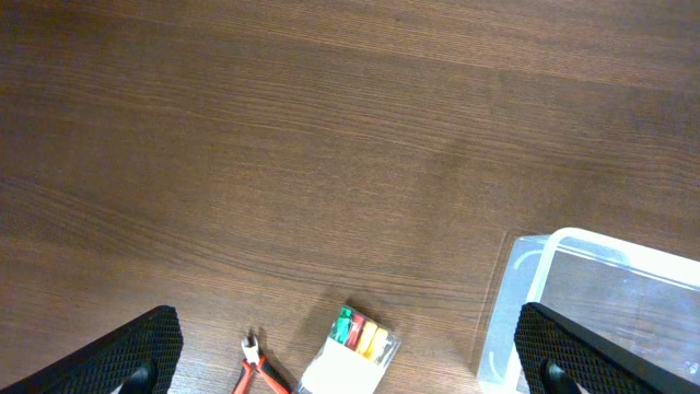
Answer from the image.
Q: closer one? point (321, 217) / point (168, 324)
A: point (168, 324)
Q: How far away does point (595, 136) sit from the point where this was shot? (Unit: millimetres)
A: 385
Q: Find the distance between point (614, 82) and the camera. (Unit: millimetres)
A: 388
